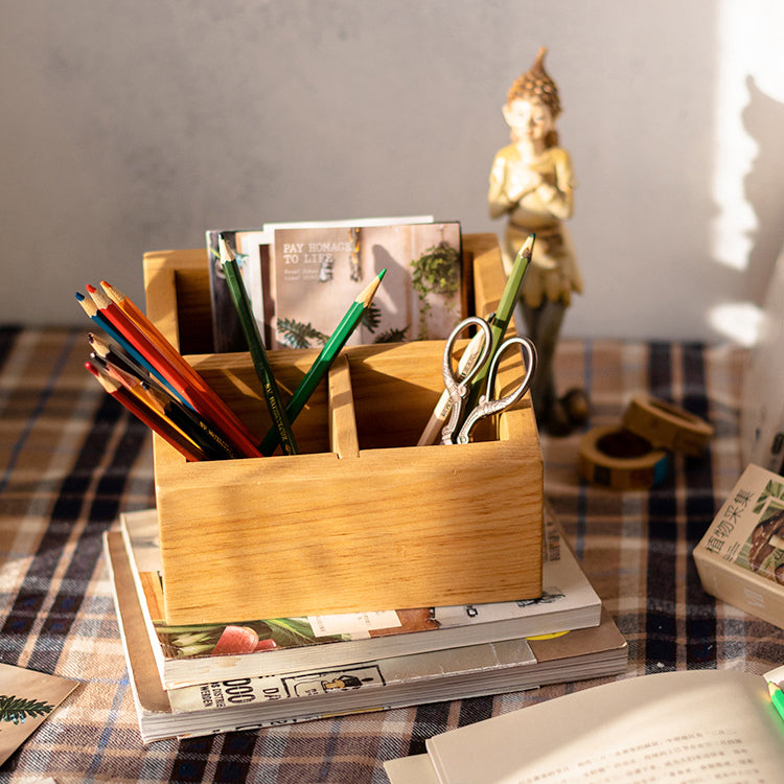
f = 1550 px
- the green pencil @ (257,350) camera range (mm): 699
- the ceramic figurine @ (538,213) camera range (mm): 850
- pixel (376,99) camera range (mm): 946
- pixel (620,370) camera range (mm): 980
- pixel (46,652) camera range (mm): 749
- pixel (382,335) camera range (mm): 759
